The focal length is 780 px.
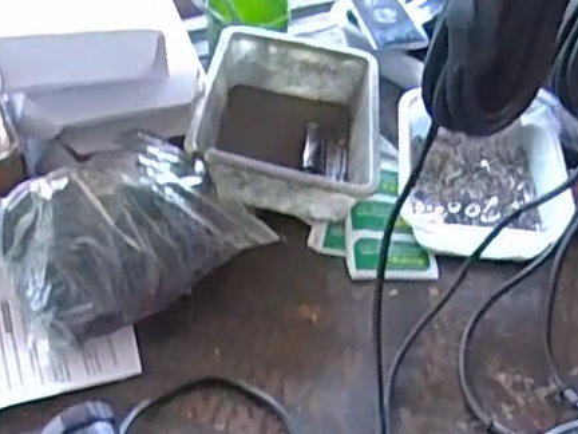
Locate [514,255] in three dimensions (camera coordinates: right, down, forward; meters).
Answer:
(0.248, 0.042, 0.858)

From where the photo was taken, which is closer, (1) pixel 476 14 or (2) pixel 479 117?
(1) pixel 476 14

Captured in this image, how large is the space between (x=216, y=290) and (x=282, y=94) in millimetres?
343

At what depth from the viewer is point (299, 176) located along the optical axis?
0.841 m

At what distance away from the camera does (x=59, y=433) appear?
22.75 inches

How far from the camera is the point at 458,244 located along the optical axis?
0.869 meters

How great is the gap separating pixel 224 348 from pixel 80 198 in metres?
0.207

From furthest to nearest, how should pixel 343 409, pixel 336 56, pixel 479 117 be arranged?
pixel 336 56 → pixel 343 409 → pixel 479 117

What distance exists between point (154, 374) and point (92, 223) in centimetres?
16.0

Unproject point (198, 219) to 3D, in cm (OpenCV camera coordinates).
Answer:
(-9.3, 0.2, 79.9)

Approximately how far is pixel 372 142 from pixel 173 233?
268 millimetres

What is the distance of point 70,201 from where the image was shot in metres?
0.778

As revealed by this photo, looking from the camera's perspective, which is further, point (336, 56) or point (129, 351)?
point (336, 56)

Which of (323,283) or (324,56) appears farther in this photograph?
(324,56)

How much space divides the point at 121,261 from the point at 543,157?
0.515 m

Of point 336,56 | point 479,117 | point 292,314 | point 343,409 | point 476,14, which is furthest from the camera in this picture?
point 336,56

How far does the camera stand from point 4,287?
2.577 feet

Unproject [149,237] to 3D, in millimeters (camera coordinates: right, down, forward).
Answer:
(-139, 21, 775)

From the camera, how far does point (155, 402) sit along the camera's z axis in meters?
0.729

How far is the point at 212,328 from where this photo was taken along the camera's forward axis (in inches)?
31.38

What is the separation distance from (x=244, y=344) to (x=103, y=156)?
0.252 m

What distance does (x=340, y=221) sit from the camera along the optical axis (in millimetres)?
900

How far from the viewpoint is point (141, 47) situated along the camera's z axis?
0.856 metres
